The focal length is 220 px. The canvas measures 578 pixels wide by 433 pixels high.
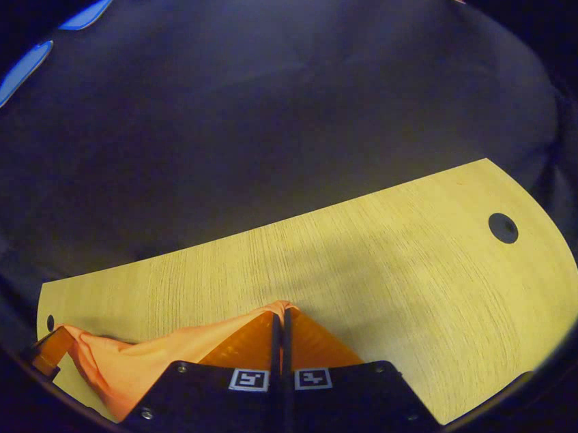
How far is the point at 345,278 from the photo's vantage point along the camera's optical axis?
0.215m

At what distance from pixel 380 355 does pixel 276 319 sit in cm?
11.4

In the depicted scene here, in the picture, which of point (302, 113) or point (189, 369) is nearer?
point (189, 369)

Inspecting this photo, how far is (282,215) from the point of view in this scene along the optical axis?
0.996 feet

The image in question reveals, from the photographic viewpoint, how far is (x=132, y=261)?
11.82 inches

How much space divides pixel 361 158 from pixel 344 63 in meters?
0.135

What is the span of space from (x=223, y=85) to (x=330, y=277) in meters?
0.242

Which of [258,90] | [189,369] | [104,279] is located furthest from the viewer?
[104,279]

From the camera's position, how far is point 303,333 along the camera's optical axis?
108 mm

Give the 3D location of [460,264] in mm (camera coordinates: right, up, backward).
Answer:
(195, -60, -186)

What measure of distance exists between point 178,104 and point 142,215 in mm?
171

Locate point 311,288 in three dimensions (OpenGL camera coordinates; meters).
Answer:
(0.024, -0.085, -0.215)

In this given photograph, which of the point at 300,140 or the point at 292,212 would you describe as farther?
the point at 292,212

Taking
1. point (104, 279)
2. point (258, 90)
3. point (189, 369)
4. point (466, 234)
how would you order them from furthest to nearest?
point (104, 279)
point (466, 234)
point (258, 90)
point (189, 369)

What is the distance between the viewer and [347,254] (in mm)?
238

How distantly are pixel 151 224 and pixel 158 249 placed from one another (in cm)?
6.2

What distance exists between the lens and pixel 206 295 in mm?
231

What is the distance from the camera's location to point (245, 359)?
0.263 ft

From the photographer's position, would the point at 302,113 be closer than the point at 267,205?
Yes

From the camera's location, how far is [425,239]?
0.738 ft

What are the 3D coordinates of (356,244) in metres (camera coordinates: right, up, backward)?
(0.079, -0.037, -0.246)

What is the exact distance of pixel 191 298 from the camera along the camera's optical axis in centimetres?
23.1

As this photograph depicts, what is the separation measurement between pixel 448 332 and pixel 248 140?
0.979ft
